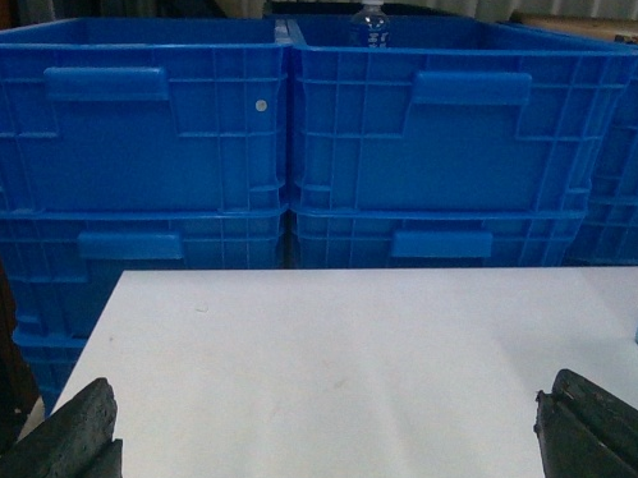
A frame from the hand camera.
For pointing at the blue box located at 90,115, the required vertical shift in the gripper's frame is down.
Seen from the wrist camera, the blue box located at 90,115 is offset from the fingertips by 18 cm to the left.
